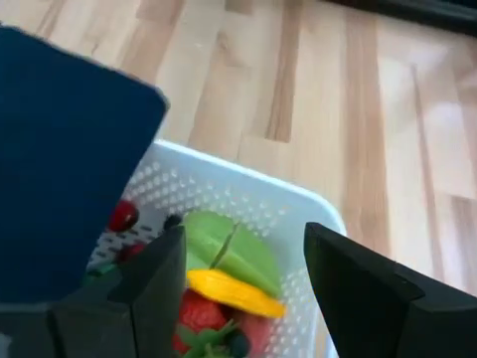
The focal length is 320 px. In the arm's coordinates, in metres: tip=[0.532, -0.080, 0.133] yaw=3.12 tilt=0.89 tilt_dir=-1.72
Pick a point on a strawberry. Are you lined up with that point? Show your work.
Strawberry: pixel (197, 313)
Going straight down, the gripper lands at: (212, 286)
Error right in the image ~ -0.007 m
Error up in the image ~ -0.012 m
Image right, in the arm's axes = (cos(yaw), sin(yaw)) = (cos(3.12), sin(3.12)) = (-1.000, 0.022)
Image up, in the arm's axes = (-sin(yaw), cos(yaw)) = (-0.022, -1.000)
Move = error right * image right + error up * image up = -0.007 * (-1.000, 0.022) + (-0.012) * (-0.022, -1.000) = (0.007, 0.012) m
Target = tip + move = (0.532, -0.080) + (0.007, 0.012) = (0.539, -0.068) m
Length of the move = sqrt(0.007**2 + 0.012**2) = 0.014 m
Lined up (within 0.02 m)? 0.014 < 0.02, so yes
